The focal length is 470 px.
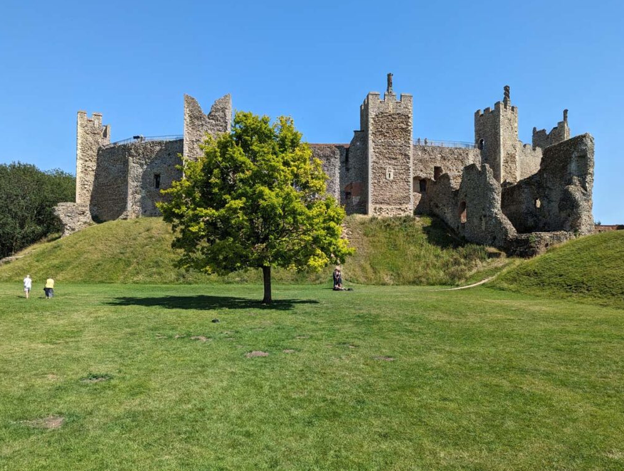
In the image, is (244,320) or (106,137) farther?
(106,137)

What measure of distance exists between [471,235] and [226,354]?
93.2 ft

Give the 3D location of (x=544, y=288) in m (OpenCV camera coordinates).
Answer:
(9.93, 2.26, 19.97)

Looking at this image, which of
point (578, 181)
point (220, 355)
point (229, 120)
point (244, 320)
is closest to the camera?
point (220, 355)

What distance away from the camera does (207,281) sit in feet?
96.0

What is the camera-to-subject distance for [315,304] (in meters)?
17.5

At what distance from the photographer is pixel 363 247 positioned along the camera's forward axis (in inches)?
1380

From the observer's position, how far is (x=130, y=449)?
5197mm

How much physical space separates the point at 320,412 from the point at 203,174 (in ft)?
44.0

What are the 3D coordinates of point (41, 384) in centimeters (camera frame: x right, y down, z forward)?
(-426, 234, 730)

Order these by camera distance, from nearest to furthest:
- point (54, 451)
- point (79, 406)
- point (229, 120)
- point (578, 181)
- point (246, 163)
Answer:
point (54, 451)
point (79, 406)
point (246, 163)
point (578, 181)
point (229, 120)

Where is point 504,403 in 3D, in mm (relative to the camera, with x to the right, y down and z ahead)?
(2739, 2387, 6643)

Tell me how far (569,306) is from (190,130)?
34075mm

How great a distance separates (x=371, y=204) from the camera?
40.0 metres

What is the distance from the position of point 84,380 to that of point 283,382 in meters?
3.23

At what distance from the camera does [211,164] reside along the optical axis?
59.4 feet

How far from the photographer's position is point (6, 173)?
1986 inches

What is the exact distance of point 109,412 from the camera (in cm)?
625

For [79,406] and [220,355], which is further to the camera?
[220,355]

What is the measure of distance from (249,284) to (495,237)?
16.6 metres

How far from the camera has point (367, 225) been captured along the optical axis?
38.0m

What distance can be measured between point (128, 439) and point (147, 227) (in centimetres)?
3319

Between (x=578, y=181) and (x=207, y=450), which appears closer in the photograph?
(x=207, y=450)
